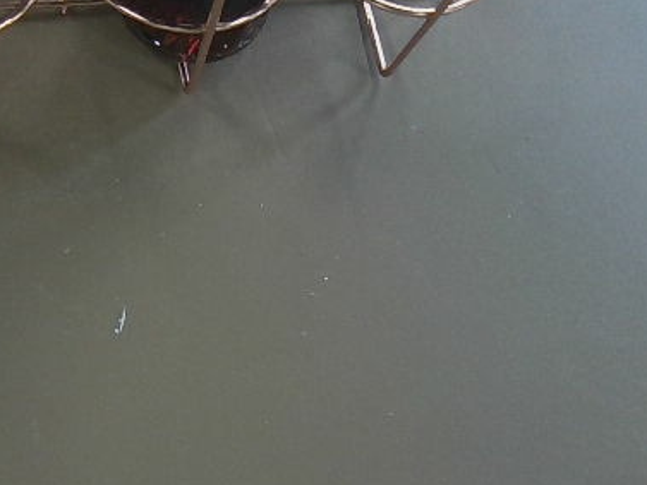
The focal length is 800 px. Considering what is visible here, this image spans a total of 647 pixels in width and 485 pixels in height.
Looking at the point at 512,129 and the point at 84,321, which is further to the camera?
the point at 512,129

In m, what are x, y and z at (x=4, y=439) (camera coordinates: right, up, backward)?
(-0.115, -0.071, -0.285)

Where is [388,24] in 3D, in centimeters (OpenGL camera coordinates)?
(3.0, 10.0, -36.9)

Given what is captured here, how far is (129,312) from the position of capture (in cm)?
30.7

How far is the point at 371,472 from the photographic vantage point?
0.319 metres

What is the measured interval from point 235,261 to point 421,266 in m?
0.081

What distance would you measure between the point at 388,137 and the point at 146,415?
158 millimetres

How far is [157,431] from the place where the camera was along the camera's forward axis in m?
0.300

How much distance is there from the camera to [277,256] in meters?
0.329

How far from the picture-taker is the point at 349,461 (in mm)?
318

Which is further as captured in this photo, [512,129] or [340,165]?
[512,129]

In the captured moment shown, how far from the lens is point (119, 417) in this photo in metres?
0.297

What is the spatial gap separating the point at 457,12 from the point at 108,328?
21.8cm

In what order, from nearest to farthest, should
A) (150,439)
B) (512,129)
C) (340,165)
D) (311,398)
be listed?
(150,439)
(311,398)
(340,165)
(512,129)

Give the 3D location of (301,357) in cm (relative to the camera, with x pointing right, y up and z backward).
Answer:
(-0.9, -4.7, -32.2)

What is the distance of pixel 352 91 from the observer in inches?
14.06

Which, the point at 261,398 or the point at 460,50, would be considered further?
the point at 460,50

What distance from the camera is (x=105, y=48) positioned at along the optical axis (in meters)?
0.330

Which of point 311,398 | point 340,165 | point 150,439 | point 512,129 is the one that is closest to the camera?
point 150,439

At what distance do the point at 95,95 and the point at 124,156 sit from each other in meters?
0.028

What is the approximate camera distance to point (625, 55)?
0.405 m

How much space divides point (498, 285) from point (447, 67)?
0.104 meters

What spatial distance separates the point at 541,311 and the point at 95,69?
0.218 m
